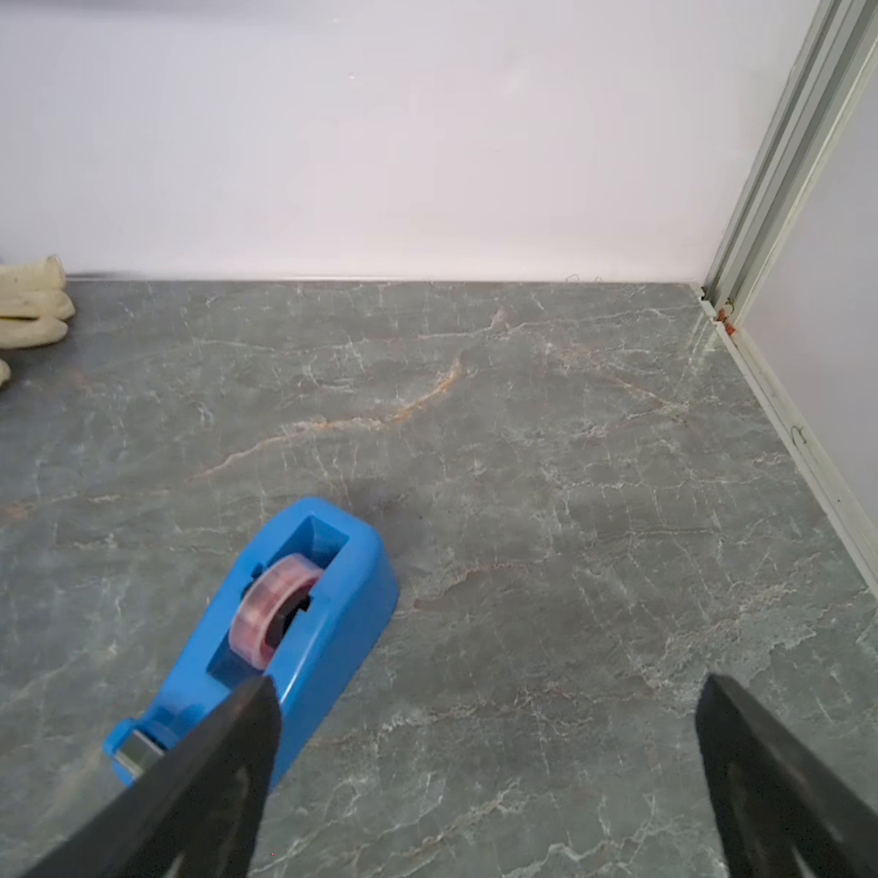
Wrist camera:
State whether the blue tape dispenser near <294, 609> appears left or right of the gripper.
Going by the photo, left.
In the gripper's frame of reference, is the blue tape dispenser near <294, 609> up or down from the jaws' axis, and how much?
Shift 0.061 m down.
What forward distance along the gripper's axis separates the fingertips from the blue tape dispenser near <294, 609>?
0.083 m more.
